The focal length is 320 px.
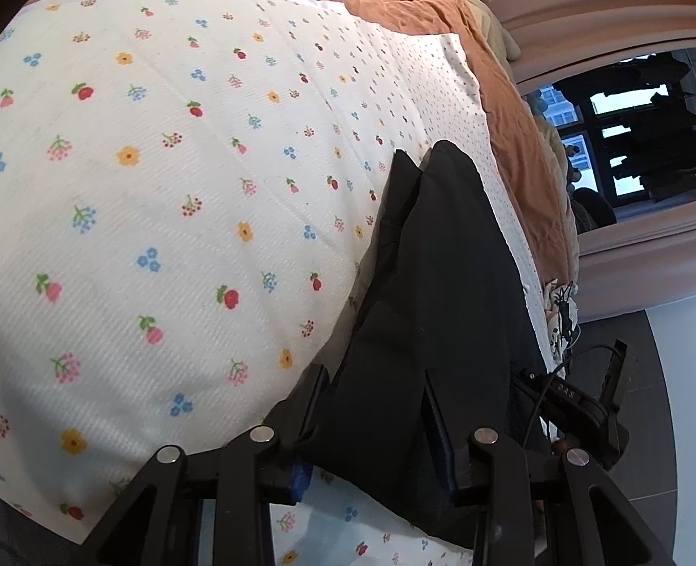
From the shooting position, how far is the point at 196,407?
7.1 cm

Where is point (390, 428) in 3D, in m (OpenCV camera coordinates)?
(0.013, 0.046, 0.092)

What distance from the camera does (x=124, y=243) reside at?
2.54 inches

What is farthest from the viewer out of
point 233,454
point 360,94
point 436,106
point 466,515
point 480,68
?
point 480,68

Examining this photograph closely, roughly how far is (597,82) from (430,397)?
6.939ft

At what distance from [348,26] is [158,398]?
316 millimetres

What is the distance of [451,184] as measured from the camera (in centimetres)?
20.9

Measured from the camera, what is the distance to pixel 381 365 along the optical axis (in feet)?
0.34

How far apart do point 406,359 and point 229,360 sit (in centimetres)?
5.9

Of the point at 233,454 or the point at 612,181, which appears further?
the point at 612,181

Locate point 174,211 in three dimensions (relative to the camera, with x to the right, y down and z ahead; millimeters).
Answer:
(-50, -20, 78)

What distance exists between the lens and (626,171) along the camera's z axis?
4.509 feet

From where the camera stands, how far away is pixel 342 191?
152mm

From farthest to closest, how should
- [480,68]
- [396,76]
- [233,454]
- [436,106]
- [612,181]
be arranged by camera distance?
1. [612,181]
2. [480,68]
3. [436,106]
4. [396,76]
5. [233,454]

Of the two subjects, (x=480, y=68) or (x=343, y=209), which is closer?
(x=343, y=209)

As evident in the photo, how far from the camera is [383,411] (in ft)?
0.31

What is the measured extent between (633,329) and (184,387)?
2397mm

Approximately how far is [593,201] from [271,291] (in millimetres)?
2386

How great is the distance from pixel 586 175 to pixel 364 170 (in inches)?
104.56

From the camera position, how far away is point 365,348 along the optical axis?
4.26 inches

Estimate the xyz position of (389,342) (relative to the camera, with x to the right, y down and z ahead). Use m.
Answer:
(0.015, 0.021, 0.111)

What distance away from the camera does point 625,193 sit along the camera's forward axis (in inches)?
69.36

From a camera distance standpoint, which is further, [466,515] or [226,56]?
[466,515]
